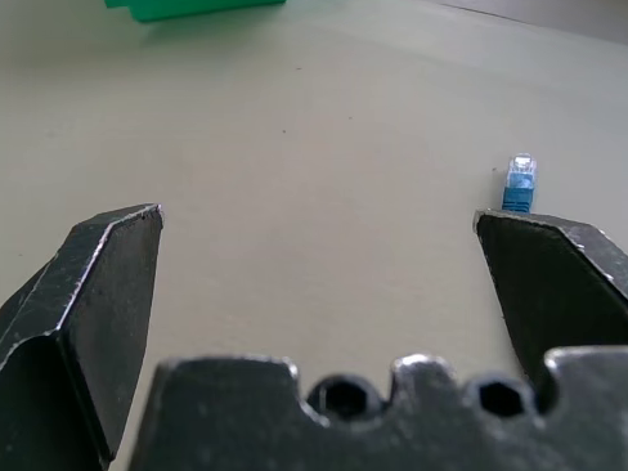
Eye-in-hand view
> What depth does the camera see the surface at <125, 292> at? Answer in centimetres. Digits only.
7.6
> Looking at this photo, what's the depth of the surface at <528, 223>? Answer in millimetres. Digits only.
83
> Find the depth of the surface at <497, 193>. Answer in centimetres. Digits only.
20.6
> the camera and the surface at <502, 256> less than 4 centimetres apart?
No
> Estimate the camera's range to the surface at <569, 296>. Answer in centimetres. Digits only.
7.3
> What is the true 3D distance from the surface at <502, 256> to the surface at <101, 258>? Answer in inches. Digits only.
2.6
